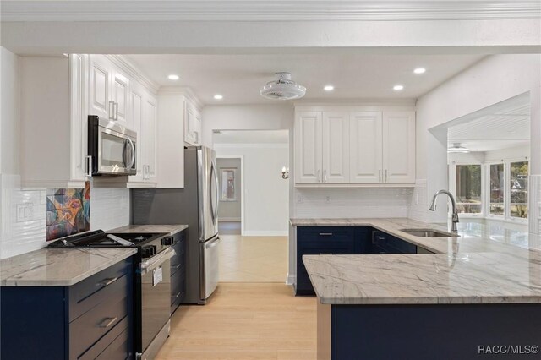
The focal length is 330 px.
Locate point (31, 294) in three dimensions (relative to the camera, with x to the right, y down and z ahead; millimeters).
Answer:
(-1184, 568, 1660)

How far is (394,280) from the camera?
1488mm

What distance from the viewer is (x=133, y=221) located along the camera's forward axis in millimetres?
3766

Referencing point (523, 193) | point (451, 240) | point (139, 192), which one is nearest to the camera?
point (451, 240)

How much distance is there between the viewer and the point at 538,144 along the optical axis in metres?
2.18

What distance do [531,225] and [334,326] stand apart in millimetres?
1744

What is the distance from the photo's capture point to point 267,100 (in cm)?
435

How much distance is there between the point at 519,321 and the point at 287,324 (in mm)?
2164

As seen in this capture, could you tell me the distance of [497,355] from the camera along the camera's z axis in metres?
1.35

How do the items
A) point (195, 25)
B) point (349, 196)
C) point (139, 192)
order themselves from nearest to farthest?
point (195, 25), point (139, 192), point (349, 196)

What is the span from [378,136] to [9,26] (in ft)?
12.1

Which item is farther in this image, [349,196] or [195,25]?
[349,196]

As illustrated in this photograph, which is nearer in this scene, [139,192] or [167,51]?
[167,51]

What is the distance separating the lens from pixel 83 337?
177 cm

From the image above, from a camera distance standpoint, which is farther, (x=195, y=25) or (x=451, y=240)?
(x=451, y=240)

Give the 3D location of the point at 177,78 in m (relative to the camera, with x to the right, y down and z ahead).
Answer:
(-0.93, -1.02, 3.35)

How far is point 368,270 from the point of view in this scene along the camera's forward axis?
5.49ft

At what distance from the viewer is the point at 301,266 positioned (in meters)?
3.90

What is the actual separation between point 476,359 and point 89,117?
8.29ft

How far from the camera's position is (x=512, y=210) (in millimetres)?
7605

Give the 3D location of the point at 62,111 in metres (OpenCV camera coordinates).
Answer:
(-1.30, -0.42, 2.09)

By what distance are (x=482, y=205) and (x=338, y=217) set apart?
6128 mm

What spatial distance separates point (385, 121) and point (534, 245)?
238cm
